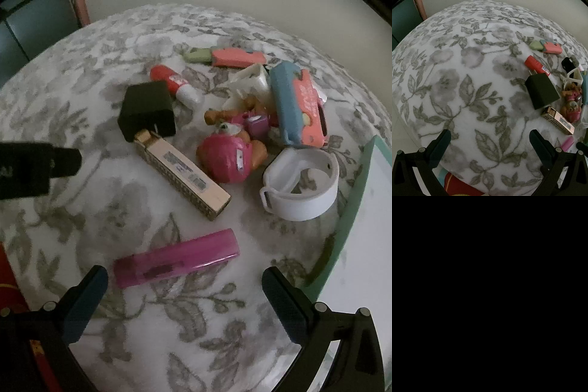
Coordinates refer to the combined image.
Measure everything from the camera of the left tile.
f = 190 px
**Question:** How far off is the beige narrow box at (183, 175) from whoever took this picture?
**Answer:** Looks like 114 mm.

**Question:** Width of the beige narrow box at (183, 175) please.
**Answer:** Probably around 20 mm.

